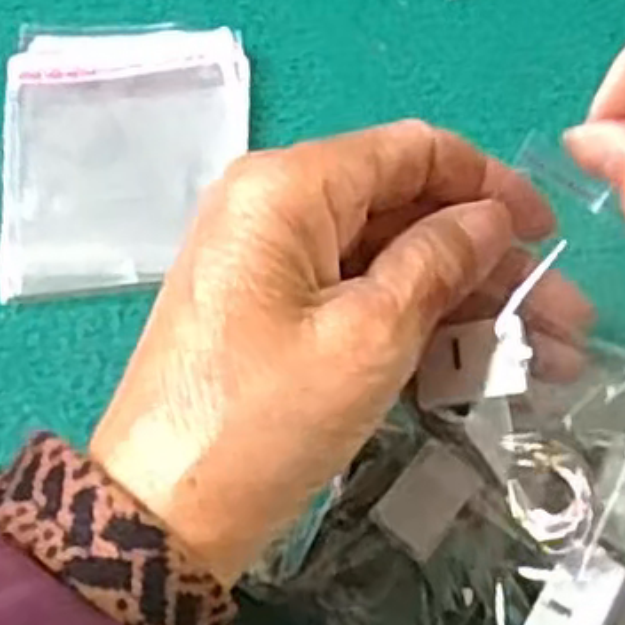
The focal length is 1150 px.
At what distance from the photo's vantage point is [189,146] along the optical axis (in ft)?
1.188

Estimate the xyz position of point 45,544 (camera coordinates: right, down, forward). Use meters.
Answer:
(-0.050, 0.044, 0.225)

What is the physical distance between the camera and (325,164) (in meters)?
0.244

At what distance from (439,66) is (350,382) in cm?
18.1

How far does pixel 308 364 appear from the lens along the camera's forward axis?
231 mm

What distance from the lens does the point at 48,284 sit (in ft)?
1.118

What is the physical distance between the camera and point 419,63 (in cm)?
38.2

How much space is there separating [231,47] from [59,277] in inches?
3.78

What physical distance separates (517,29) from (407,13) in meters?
0.039

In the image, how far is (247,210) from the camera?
23.8cm

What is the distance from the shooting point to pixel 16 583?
212 millimetres

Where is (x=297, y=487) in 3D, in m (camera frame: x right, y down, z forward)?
(-0.003, 0.034, 0.231)

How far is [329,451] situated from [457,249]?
0.187ft

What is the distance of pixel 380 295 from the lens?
24.3cm

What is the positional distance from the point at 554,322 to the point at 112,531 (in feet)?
0.406

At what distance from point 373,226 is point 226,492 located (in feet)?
0.250

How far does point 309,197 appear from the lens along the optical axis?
0.240 meters

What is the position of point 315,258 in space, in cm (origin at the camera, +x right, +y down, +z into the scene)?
(0.1, -1.2, 24.6)
